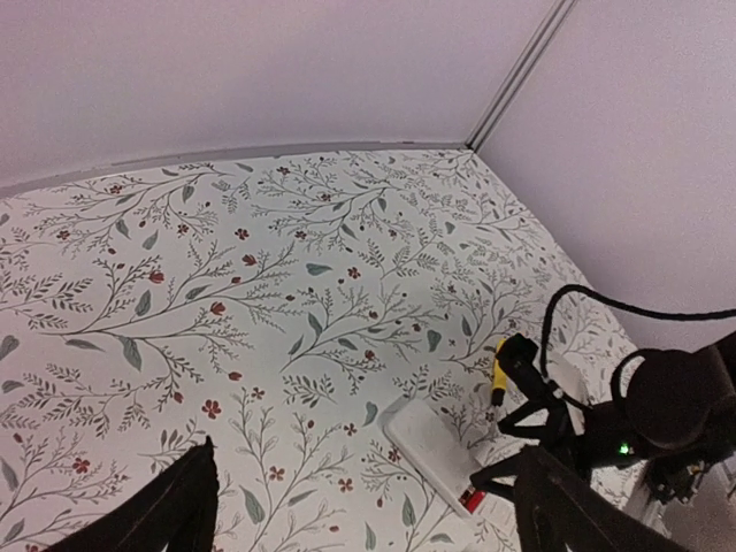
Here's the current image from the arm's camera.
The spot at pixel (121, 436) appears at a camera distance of 10 inches.
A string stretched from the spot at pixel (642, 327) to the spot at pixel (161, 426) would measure 33 inches.
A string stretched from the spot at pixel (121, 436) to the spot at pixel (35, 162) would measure 14 inches.
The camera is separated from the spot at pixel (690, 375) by 7 inches.
